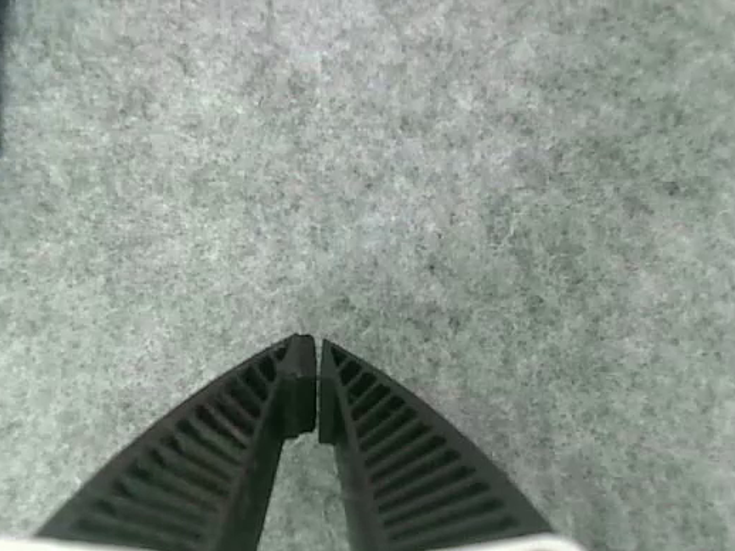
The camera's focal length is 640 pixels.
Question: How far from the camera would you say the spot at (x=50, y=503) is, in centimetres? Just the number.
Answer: 13.5

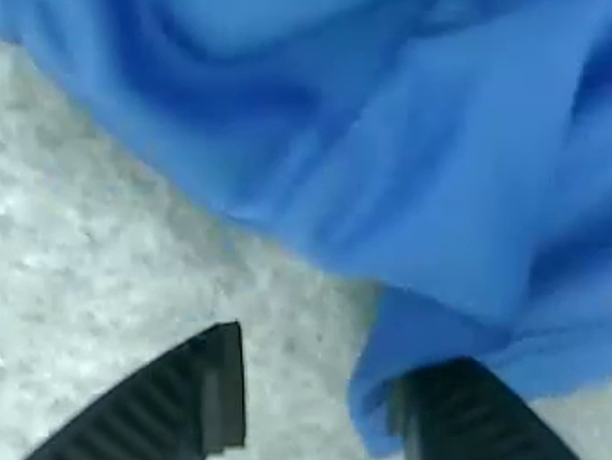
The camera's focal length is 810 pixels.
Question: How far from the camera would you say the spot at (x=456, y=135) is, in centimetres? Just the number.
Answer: 11.3

